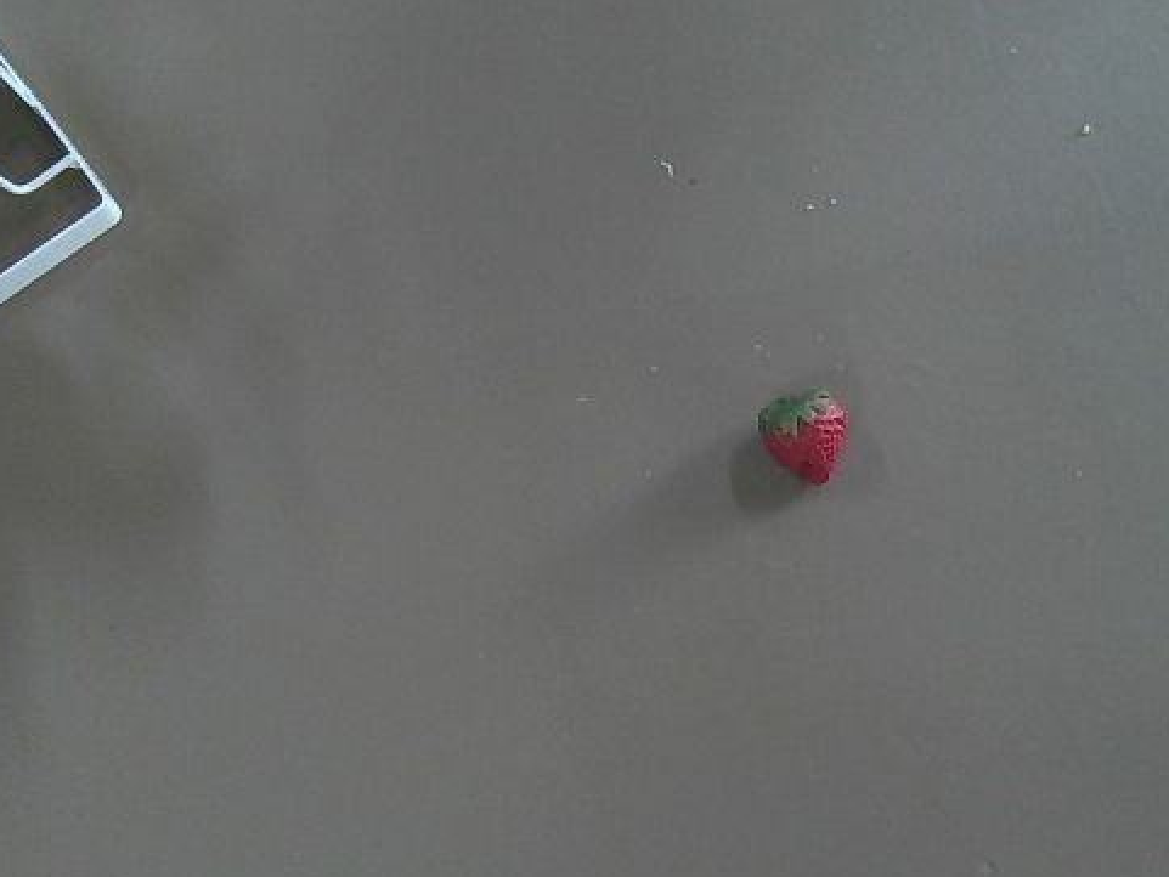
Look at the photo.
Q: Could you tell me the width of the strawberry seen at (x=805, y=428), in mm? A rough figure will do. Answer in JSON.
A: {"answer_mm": 32}
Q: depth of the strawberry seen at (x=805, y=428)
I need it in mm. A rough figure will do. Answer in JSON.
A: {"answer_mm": 419}
